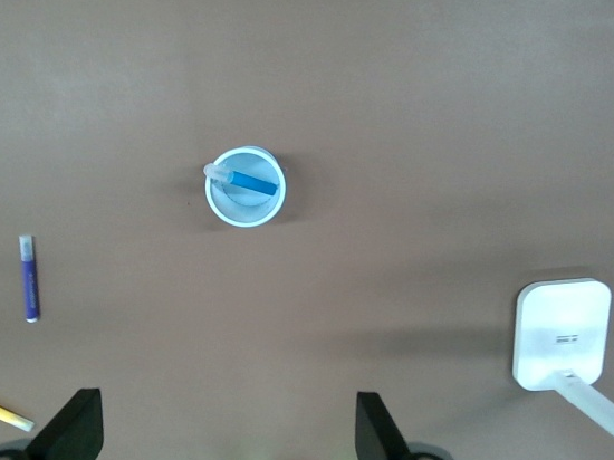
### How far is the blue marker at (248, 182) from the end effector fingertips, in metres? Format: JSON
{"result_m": 0.383}

